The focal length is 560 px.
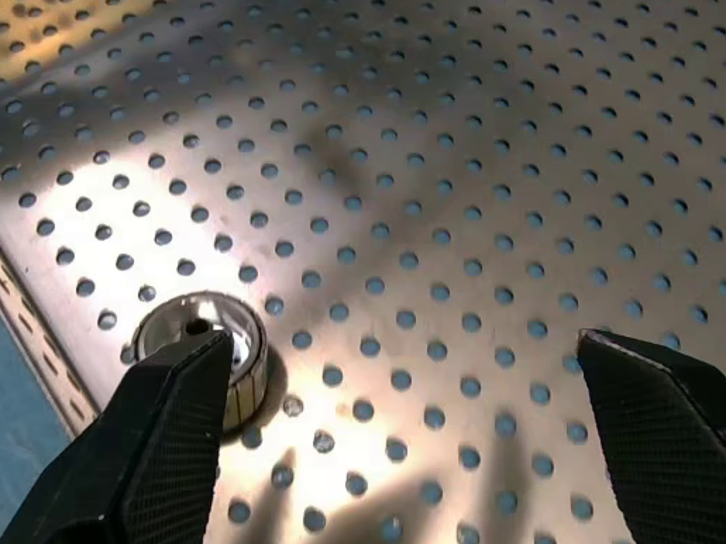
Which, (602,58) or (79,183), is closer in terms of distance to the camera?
(79,183)

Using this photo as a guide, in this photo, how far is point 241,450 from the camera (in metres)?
0.157

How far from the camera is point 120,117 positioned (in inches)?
8.29

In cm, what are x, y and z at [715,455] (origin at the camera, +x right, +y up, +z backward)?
(4.3, -2.2, -6.8)

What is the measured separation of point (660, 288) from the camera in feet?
0.637

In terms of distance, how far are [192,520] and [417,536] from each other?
92mm

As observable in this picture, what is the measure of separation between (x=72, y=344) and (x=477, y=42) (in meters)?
0.199

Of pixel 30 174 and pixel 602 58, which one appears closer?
pixel 30 174

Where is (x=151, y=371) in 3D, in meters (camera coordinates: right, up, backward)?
(-0.031, -0.015, -0.079)

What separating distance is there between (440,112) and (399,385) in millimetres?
111

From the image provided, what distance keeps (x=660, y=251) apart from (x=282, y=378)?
0.138 metres

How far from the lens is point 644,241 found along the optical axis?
0.199 meters

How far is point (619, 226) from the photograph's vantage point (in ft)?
0.660

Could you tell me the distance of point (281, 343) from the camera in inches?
6.82

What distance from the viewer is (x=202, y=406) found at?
8.4cm

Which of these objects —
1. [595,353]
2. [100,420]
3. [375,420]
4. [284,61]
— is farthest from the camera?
[284,61]

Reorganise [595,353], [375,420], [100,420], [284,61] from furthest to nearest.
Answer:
[284,61] > [375,420] > [595,353] > [100,420]

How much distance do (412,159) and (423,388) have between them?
0.088 metres

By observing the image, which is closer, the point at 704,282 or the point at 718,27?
the point at 704,282

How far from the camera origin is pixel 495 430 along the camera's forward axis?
16.4cm

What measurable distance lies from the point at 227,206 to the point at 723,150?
0.632 feet

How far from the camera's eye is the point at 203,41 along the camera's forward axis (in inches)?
9.04

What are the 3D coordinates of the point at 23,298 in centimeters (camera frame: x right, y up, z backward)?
(-10.9, -0.8, -17.1)
